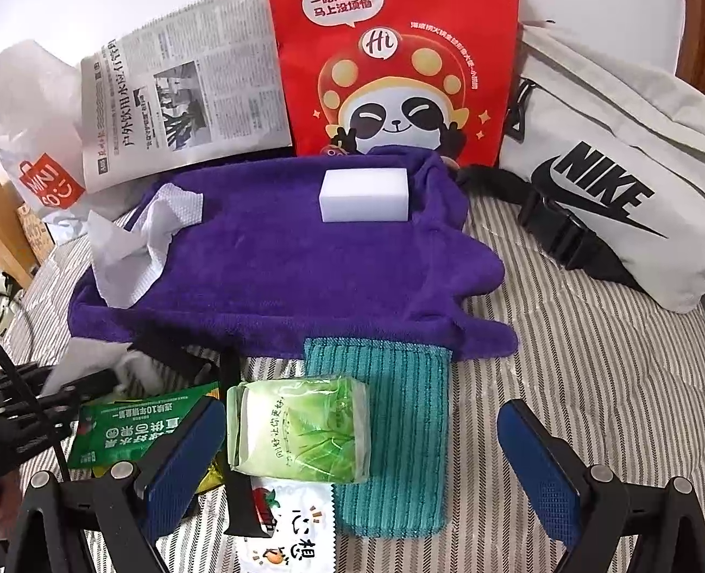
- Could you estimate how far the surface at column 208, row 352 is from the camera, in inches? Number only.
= 9.5
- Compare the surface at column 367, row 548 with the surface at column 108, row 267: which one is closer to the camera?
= surface at column 367, row 548
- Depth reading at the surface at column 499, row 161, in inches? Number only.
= 12.7
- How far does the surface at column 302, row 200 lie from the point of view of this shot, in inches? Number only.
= 13.4
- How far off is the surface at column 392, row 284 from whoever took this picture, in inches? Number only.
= 10.2
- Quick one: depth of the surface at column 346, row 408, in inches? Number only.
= 5.9
